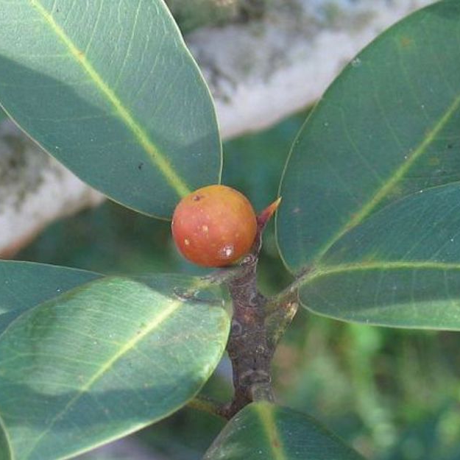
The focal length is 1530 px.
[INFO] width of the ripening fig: 10 millimetres
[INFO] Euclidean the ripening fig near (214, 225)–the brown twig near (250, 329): 16 millimetres
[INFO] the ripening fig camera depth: 179 millimetres
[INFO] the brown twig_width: 4 millimetres
